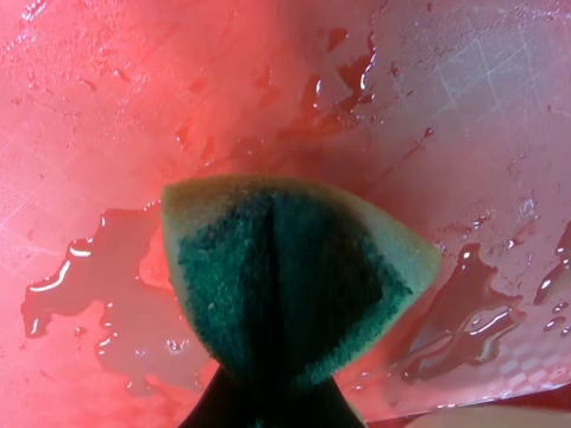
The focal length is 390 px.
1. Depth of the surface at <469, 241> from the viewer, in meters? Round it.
0.16 meters.
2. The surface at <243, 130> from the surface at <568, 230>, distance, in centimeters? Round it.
15 centimeters.
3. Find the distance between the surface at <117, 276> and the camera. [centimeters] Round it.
13 centimeters.
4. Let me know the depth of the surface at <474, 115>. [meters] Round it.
0.13 meters.
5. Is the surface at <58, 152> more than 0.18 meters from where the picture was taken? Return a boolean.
False
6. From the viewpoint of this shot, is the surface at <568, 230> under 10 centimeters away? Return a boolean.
False
